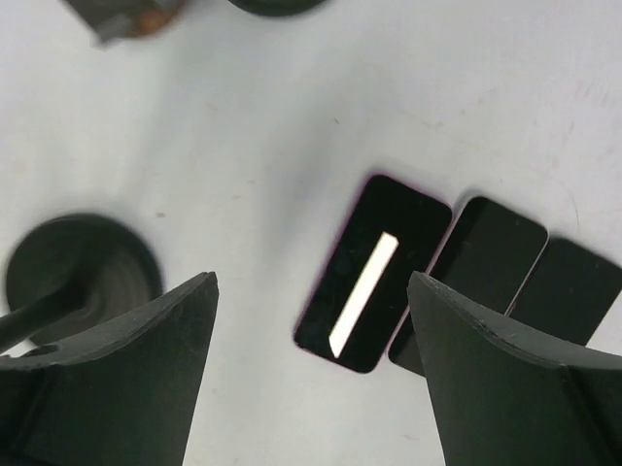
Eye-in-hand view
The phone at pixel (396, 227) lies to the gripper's right.
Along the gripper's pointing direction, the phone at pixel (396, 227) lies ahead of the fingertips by 4.1 inches.
